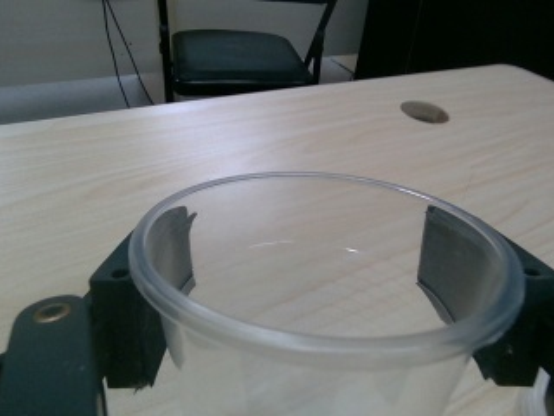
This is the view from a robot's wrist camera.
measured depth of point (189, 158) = 27.8 cm.
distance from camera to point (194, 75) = 97.8 cm.
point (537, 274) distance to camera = 7.4 cm.
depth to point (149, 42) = 125.7 cm.
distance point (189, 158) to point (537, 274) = 24.0 cm.
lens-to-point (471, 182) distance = 29.5 cm.
